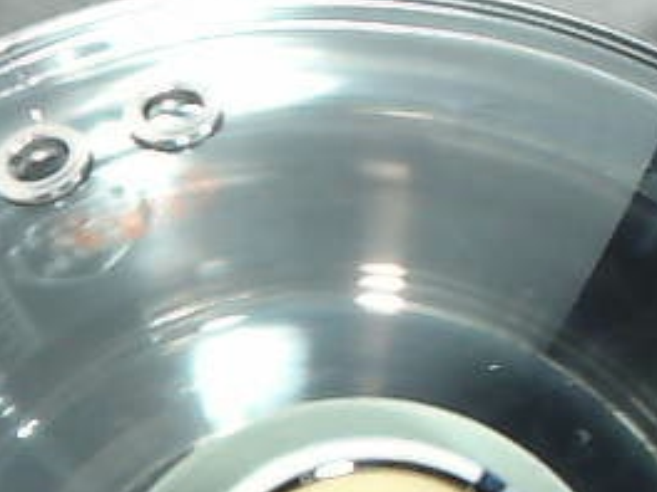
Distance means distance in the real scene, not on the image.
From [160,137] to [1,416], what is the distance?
0.059m

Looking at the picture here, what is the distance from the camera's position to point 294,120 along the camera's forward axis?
0.203 metres

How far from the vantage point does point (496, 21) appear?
0.671 feet

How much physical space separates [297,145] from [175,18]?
30 mm

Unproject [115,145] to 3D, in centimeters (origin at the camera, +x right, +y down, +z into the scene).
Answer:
(-3.7, -1.7, 20.1)

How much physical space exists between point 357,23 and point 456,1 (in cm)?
1.9

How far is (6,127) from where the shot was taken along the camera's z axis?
0.198 m

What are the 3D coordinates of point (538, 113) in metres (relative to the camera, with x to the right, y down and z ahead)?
(0.037, -0.024, 0.202)

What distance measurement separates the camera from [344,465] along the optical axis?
0.111 meters

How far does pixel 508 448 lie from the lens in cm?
13.7

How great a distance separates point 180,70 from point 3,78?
0.097ft

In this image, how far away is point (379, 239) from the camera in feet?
0.673

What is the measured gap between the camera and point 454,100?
0.203 meters

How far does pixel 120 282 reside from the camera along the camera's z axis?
20.5 cm

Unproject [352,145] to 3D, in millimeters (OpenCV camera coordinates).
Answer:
(4, -18, 203)

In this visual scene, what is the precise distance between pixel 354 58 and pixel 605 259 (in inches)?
2.25

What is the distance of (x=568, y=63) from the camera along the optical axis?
20.2cm

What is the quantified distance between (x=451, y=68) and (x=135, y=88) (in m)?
0.055
